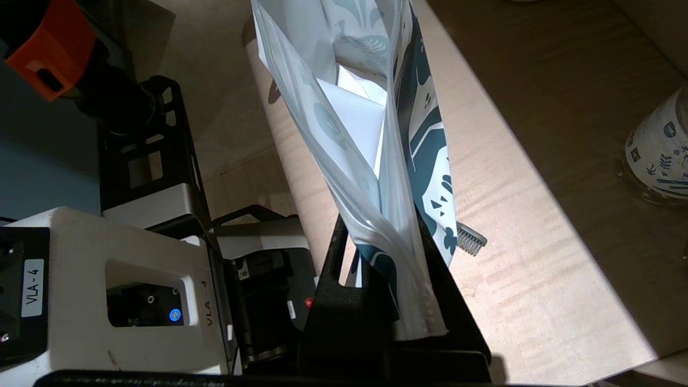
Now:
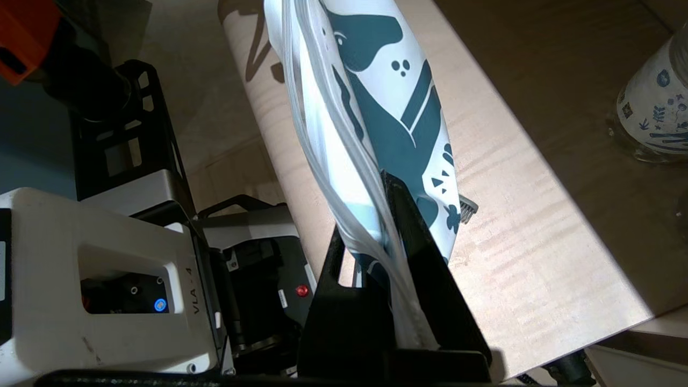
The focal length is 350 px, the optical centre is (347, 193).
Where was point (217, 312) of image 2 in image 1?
[229, 324]
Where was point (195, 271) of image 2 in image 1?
[210, 284]
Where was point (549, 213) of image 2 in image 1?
[556, 249]
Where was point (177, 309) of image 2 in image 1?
[192, 321]
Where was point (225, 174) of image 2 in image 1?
[239, 183]
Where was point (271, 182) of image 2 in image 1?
[283, 193]
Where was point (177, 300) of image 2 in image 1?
[192, 312]
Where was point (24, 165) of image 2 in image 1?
[49, 169]
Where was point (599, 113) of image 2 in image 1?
[608, 152]
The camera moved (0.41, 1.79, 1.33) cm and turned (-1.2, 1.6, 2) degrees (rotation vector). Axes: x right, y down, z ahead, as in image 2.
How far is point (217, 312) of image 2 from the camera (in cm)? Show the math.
Match in image 1: (229, 324)
Lens distortion: small
Without the rotation = (229, 324) rotated by (1.2, -1.6, -2) degrees = (224, 321)
Disparity in y = 321 - 312 = 9 px, too small to triangulate
Depth by eye: about 47.2 cm
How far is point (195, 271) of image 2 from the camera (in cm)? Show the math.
Match in image 1: (210, 284)
Lens distortion: small
Without the rotation = (210, 284) rotated by (1.2, -1.6, -2) degrees = (203, 282)
Disparity in y = 282 - 271 = 11 px
Pixels from centre = 282 - 193 = 89 px
Depth = (focal length * move down - pixels from centre * move ahead) / disparity = (350 * 1.79 - 89 * 1.33) / 11 = (626.5 - 118.37) / 11 = 508.13 / 11 = 46.2 cm
